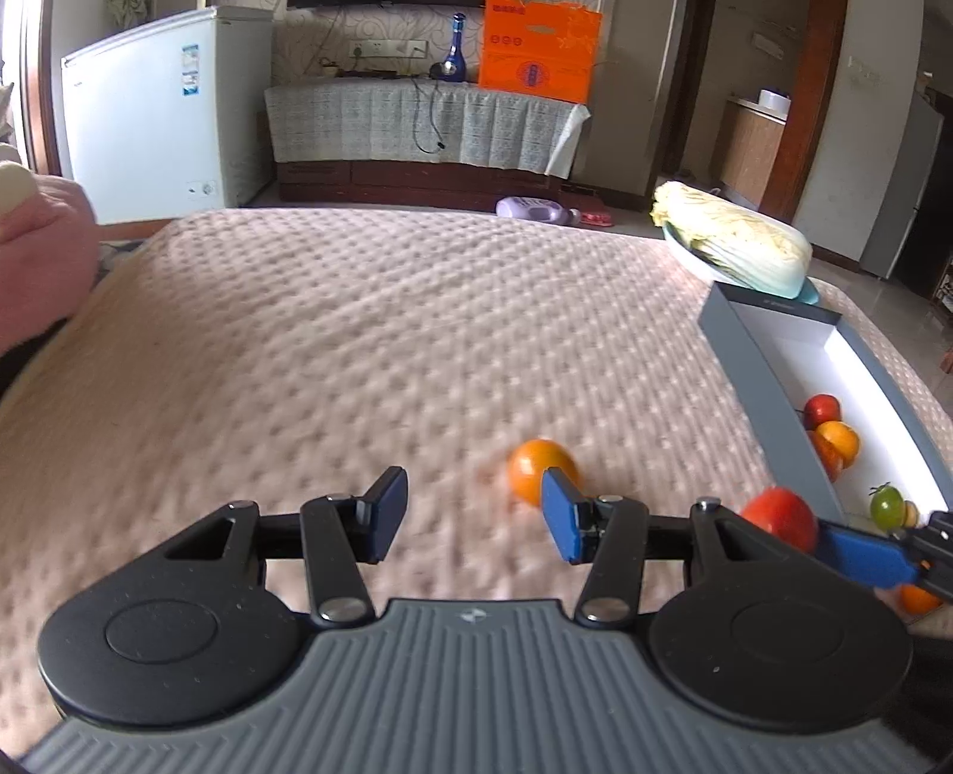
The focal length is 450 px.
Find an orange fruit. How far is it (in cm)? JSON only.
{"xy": [537, 455], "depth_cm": 19.8}
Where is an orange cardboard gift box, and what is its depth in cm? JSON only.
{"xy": [537, 46], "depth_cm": 126.2}
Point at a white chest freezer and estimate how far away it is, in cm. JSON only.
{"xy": [164, 103], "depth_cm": 109.7}
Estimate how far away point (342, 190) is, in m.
1.64
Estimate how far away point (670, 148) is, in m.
2.90
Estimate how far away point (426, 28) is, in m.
1.52
